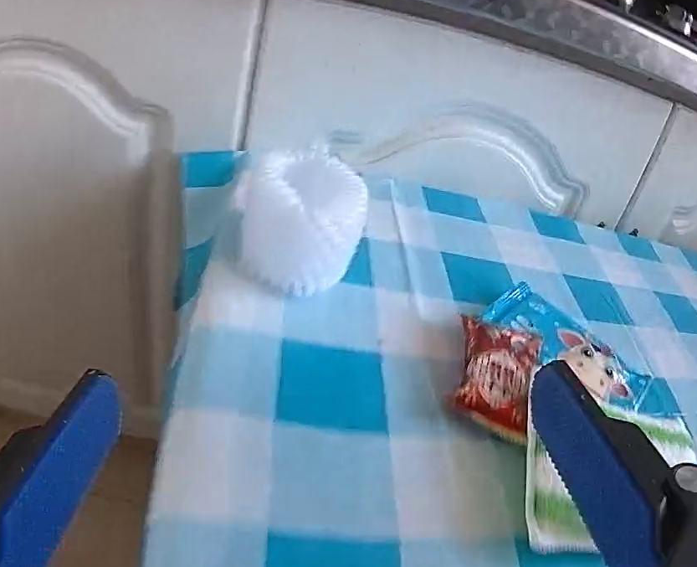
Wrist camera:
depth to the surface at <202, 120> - 40.4 cm
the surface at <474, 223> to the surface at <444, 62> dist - 13.9 cm
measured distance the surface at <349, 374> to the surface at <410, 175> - 24.3 cm
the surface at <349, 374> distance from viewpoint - 26.9 cm
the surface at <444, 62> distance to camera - 39.0 cm
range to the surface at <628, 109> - 42.6 cm
